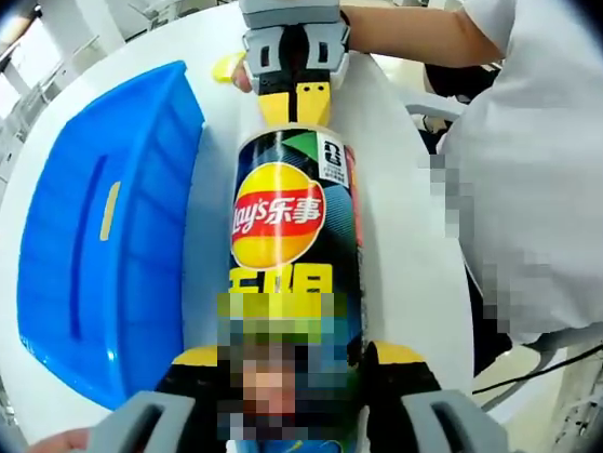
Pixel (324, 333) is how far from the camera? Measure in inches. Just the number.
2.9
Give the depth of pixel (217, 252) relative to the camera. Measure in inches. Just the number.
5.9
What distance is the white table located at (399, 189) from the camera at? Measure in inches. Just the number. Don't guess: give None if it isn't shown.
6.4
